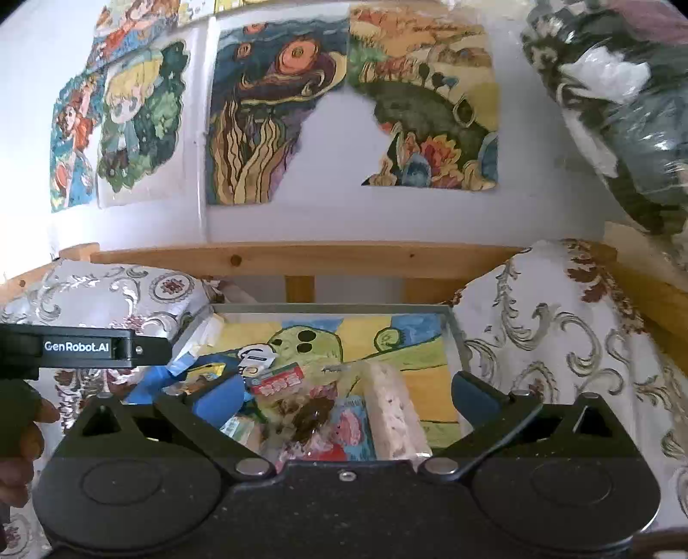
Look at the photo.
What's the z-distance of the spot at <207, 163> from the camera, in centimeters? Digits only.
51.9

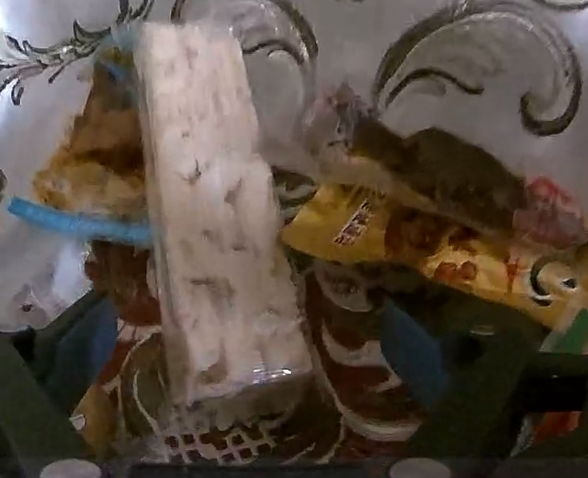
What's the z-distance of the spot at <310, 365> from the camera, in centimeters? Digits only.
16.1

